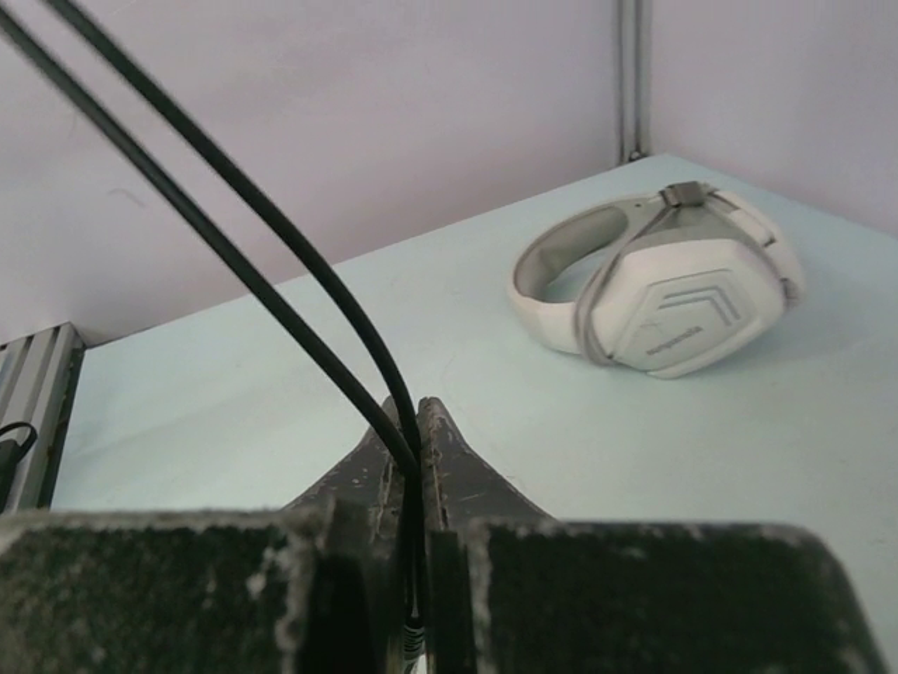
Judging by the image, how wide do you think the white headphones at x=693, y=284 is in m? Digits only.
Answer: 0.175
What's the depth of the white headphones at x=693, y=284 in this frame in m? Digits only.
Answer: 0.365
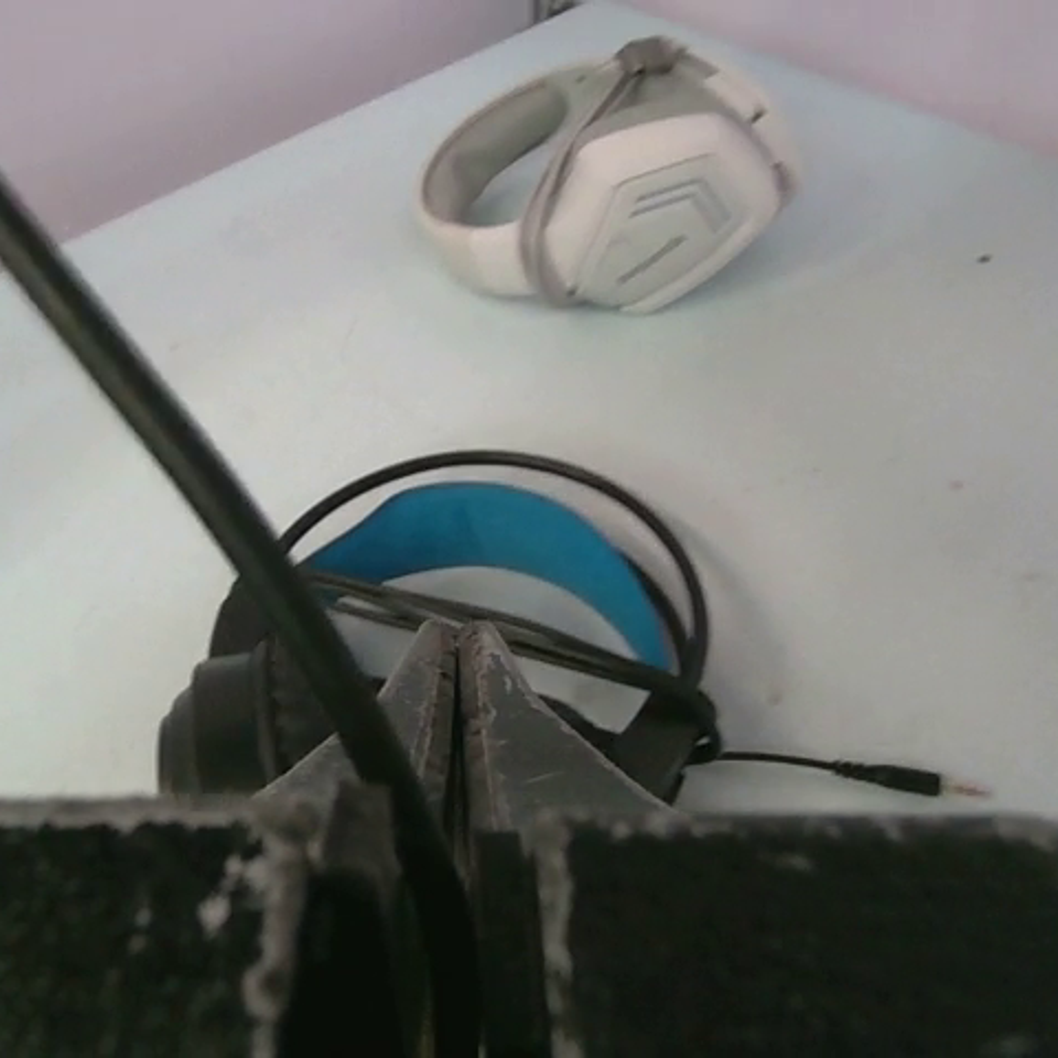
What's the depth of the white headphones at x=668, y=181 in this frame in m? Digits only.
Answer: 0.438
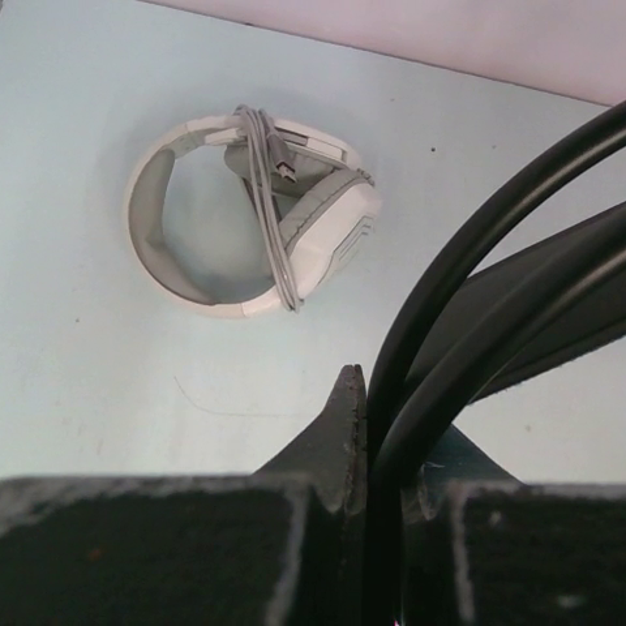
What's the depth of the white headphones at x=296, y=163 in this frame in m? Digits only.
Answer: 0.447
